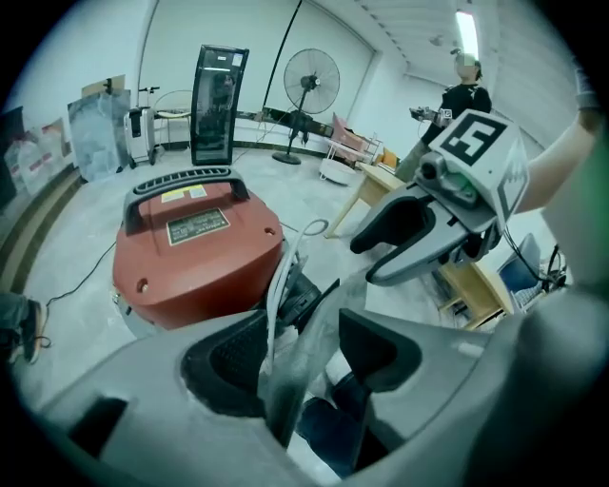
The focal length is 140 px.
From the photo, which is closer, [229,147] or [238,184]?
[238,184]

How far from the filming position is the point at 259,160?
1.624 metres

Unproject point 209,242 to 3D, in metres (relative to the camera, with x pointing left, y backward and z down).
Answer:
(0.085, -0.116, 0.002)

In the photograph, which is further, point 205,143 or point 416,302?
point 205,143

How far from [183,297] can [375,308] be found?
776 millimetres

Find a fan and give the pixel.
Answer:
(309, 81)

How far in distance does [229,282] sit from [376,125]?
13.947 feet

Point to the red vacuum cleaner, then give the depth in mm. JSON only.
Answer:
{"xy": [195, 253], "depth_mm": 103}

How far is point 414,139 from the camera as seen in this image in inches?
94.04

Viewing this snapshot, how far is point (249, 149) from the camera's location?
1871 mm

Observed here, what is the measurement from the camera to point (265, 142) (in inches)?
77.79

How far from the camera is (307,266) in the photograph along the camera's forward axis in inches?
28.05

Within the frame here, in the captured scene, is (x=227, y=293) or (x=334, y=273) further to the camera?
(x=334, y=273)

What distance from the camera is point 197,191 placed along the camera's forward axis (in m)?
0.167

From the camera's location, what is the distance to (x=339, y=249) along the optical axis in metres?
0.873

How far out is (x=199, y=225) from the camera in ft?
0.414

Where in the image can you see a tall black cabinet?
(214, 105)

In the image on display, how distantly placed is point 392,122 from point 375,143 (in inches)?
29.33

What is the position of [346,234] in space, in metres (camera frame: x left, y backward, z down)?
(-0.310, -1.009, -0.038)

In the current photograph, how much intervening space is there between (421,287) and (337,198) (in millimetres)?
1089
